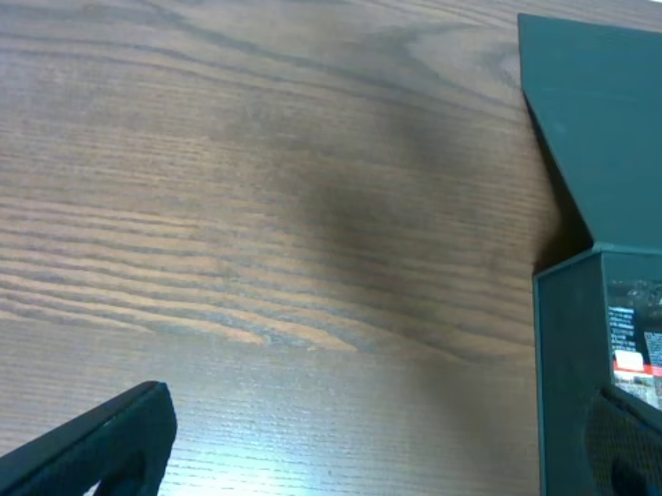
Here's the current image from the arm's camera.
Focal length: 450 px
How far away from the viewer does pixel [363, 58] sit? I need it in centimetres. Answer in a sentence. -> The camera sees pixel [363, 58] at a depth of 37.0 centimetres.
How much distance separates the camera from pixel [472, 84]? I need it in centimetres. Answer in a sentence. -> Pixel [472, 84] lies at roughly 36.7 centimetres from the camera.
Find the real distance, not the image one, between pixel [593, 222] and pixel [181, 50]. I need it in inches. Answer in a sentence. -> Measured in 3D, the distance from pixel [593, 222] to pixel [181, 50] is 12.9 inches.
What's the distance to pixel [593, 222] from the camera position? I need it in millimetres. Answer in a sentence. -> Measured from the camera, pixel [593, 222] is 256 millimetres away.
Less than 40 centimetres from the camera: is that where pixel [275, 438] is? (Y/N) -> Y.
